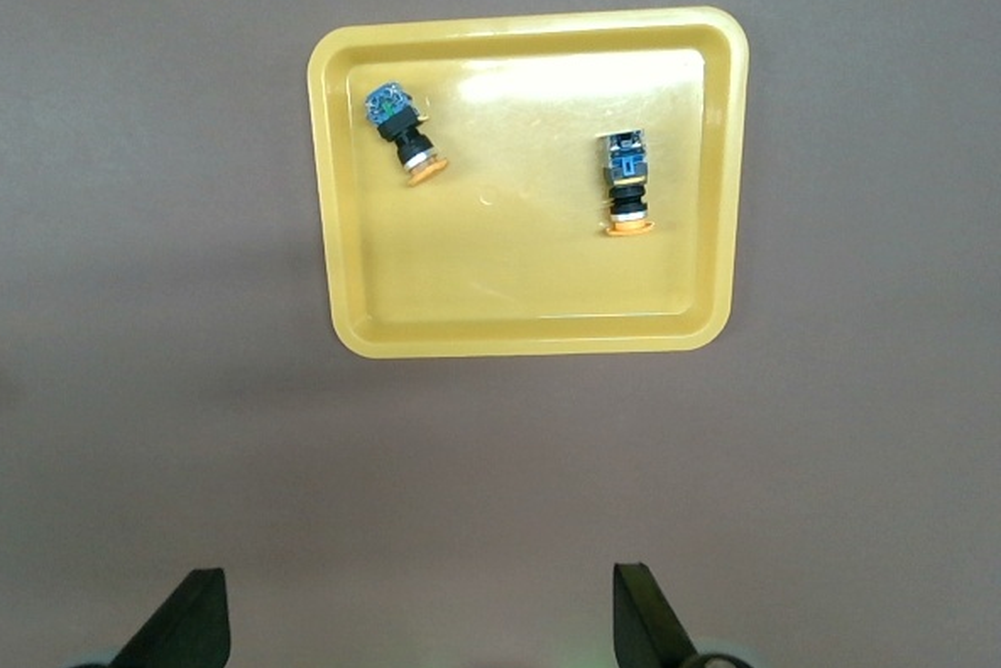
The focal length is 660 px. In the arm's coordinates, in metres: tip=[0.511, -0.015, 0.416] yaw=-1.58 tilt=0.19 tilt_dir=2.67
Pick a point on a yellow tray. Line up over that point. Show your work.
Yellow tray: at (487, 259)
Where the gripper would land: (486, 273)
Offset right in the picture ≈ 0.002 m
Offset up in the picture ≈ 0.012 m
Picture right, in the arm's axes = (cos(yaw), sin(yaw)) = (cos(-1.58), sin(-1.58)) = (-0.009, -1.000)
Picture up, in the arm's axes = (-sin(yaw), cos(yaw)) = (1.000, -0.009)
Move = offset right × picture right + offset up × picture up = 0.002 × (-0.009, -1.000) + 0.012 × (1.000, -0.009) = (0.012, -0.002) m
New position = tip + move = (0.511, -0.015) + (0.012, -0.002) = (0.523, -0.017) m
Distance to move = √(0.012² + (-0.002)²) = 0.012 m
Already lined up (within 0.02 m)? 0.012 < 0.02, so yes
